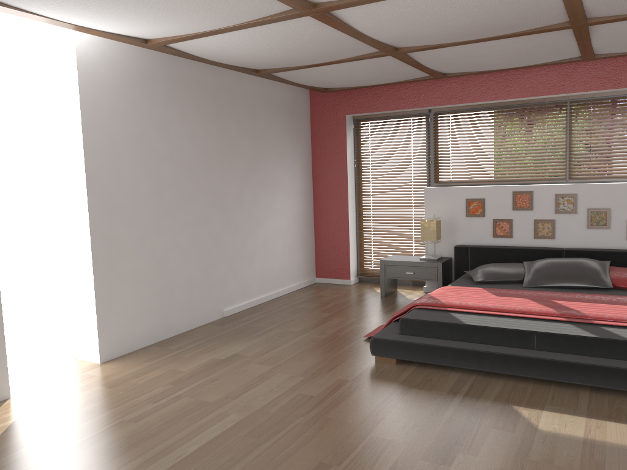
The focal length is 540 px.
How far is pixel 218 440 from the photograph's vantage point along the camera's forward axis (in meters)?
2.84

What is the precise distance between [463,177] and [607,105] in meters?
1.58

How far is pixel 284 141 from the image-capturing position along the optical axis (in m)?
6.34

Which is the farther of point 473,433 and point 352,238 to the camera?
point 352,238

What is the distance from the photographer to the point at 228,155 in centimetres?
543

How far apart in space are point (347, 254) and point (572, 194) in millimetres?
2658

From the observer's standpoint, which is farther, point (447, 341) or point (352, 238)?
point (352, 238)

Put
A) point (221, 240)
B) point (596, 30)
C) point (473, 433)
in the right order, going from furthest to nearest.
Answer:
1. point (221, 240)
2. point (596, 30)
3. point (473, 433)

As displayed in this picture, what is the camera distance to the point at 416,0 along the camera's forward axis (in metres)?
3.16

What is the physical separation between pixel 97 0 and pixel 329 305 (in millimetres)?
3756

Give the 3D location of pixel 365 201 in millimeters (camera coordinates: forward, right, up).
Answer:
(6799, 656, 426)

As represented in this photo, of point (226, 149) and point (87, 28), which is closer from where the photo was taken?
point (87, 28)

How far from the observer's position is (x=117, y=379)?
378cm

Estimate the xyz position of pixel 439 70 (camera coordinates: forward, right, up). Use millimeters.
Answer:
(5359, 1248, 1628)

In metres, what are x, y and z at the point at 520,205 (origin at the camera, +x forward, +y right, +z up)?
(5.66, 2.15, 0.31)

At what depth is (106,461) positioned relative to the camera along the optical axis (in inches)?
105

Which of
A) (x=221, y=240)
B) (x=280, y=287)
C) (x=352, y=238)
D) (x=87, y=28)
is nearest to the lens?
(x=87, y=28)

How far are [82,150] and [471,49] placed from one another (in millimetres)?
3152

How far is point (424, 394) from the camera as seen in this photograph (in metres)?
3.35

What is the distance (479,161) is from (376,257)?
1709mm

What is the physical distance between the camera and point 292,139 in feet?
21.3

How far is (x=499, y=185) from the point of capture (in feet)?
19.8

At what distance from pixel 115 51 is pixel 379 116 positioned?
131 inches
